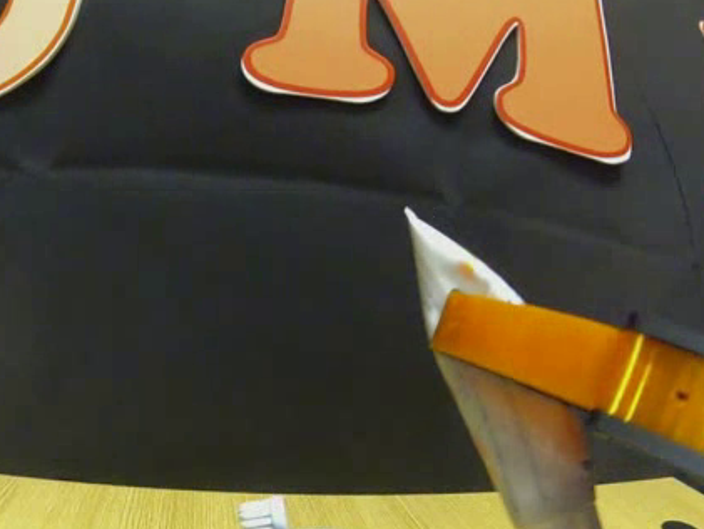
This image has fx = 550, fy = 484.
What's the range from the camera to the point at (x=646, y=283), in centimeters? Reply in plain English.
In this image, the depth of the point at (x=646, y=283) is roughly 56.5 cm.

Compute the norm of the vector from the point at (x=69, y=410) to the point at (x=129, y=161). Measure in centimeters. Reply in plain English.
The vector from the point at (x=69, y=410) to the point at (x=129, y=161) has a length of 27.6 cm.

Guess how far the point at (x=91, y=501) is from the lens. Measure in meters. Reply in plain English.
The estimated depth of the point at (x=91, y=501) from the camera is 0.423 m.

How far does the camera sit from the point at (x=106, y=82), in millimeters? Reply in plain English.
The point at (x=106, y=82) sits 411 mm from the camera.

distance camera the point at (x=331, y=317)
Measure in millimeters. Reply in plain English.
From the viewpoint of this photo, the point at (x=331, y=317) is 486 mm away.

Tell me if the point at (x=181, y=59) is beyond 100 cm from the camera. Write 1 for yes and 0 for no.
0

